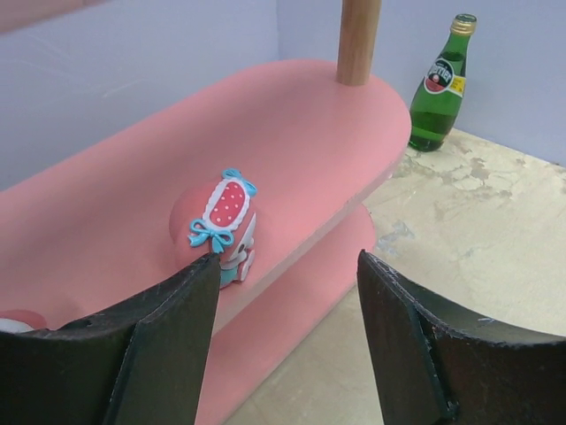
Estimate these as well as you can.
> Which lateral direction increases the gripper's distance from the pink toy near <213, 216>?
A: left
B: right
B
> What camera-frame translation would place the pink toy near <213, 216> exactly where the wooden shelf post near <360, 13> is (left/right, up/down, forward/back)?
A: right 9.0 centimeters / down 15.7 centimeters / forward 10.4 centimeters
B: left 9.0 centimeters / up 15.7 centimeters / forward 10.4 centimeters
C: left 9.0 centimeters / down 15.7 centimeters / forward 10.4 centimeters
D: right 9.0 centimeters / up 15.7 centimeters / forward 10.4 centimeters
D
